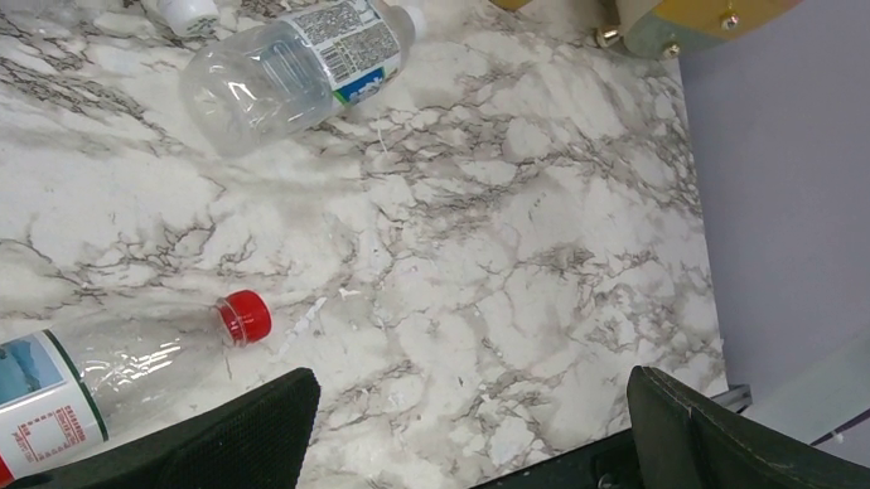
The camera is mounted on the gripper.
If the red cap located at (242, 309) drifted to the right in the image, would it gain clearance from the bottle located at (59, 387)?
(A) no
(B) yes

B

Which side, left or right, should the arm veer to avoid clipping the bottle located at (59, 387)?
(A) right
(B) left

A

To slide the red cap located at (242, 309) toward the centre of the photo, which side of it should I push, right or left?
(A) right
(B) left

B

